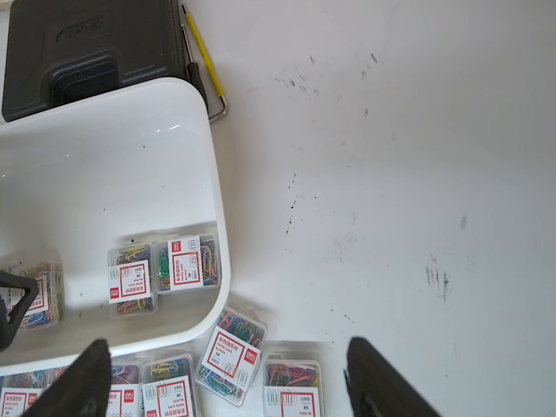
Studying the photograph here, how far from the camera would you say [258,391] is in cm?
31.0

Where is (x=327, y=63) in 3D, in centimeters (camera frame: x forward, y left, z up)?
(38.6, -5.9, 16.8)

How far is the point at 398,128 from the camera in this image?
1.197ft

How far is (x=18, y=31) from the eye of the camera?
13.73 inches

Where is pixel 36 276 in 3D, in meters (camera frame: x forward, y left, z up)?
(0.322, 0.282, -0.075)

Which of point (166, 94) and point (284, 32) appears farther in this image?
point (284, 32)

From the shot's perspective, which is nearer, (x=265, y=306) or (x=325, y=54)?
(x=265, y=306)

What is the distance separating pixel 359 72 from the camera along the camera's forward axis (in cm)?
38.2

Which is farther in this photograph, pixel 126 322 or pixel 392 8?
pixel 392 8

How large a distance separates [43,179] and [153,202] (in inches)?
6.60

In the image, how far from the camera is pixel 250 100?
379 mm

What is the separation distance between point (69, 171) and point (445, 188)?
1.450 feet

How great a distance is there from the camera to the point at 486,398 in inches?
12.11

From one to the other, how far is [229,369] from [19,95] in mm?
383

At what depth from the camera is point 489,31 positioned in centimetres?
38.8

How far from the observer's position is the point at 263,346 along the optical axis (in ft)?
1.04

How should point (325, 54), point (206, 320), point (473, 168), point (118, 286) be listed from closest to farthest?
point (206, 320) < point (118, 286) < point (473, 168) < point (325, 54)

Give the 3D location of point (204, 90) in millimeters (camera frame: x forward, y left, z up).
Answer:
(376, 95, 141)

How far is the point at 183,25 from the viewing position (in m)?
0.41

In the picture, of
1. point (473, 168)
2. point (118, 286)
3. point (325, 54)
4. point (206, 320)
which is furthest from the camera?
point (325, 54)

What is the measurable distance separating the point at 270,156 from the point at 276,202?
2.06 inches

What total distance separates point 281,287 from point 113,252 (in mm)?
184

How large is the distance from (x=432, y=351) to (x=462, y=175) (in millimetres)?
163
